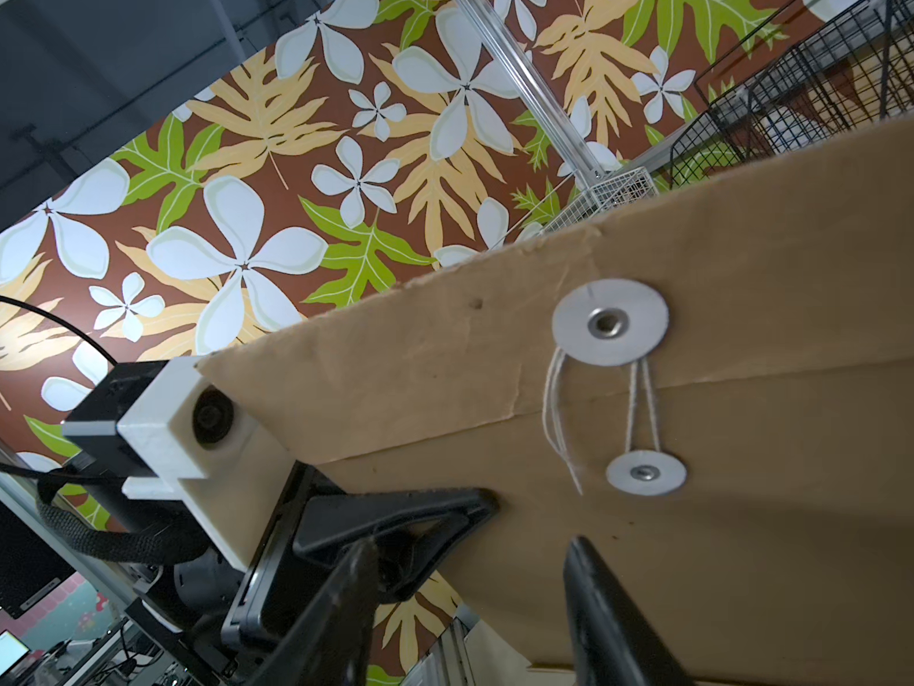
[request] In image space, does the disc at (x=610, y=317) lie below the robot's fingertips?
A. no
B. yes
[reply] A.
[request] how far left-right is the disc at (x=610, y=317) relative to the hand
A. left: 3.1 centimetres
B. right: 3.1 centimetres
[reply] B.
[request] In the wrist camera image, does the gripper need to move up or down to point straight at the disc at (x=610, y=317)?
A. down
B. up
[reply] B.
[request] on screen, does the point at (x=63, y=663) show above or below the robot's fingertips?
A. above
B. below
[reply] B.
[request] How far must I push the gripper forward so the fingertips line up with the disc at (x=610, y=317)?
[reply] 1.8 centimetres
